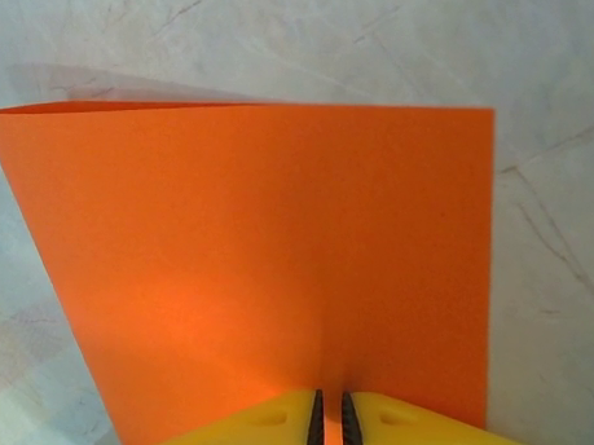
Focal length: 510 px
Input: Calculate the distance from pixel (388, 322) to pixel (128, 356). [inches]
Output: 3 inches
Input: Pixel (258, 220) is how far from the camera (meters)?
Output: 0.08 meters
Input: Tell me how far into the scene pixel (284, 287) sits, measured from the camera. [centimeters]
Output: 9 centimeters
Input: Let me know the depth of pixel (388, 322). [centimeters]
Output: 8 centimeters
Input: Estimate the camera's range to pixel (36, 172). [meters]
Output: 0.11 meters
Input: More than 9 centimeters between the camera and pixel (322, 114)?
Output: No
